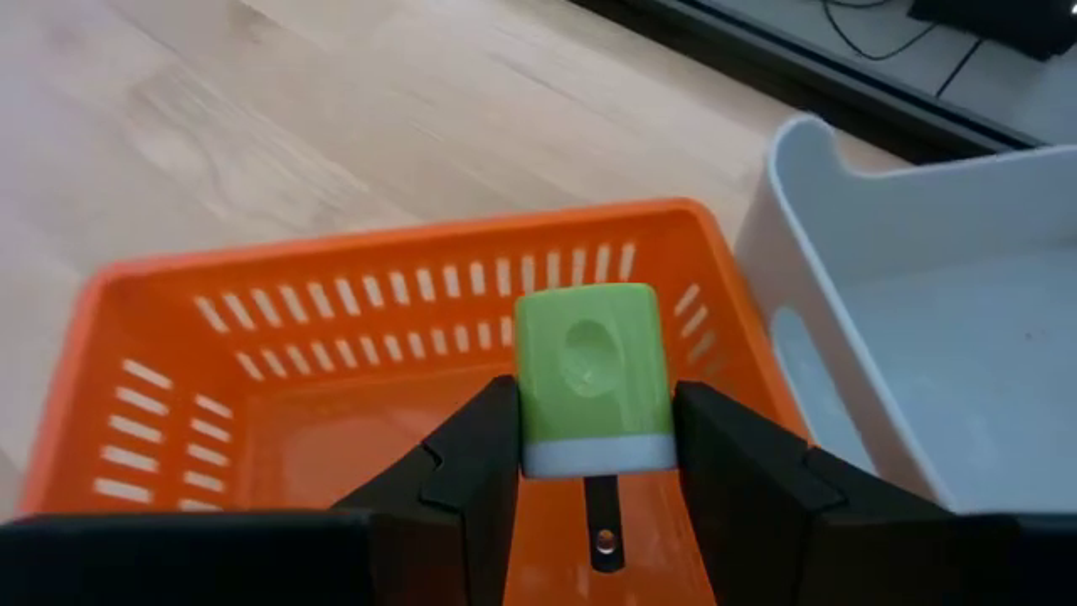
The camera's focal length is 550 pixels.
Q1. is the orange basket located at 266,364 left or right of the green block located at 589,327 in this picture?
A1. Left

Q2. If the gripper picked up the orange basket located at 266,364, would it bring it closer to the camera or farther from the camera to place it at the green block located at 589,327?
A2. Closer

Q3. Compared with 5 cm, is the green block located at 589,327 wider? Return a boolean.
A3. False

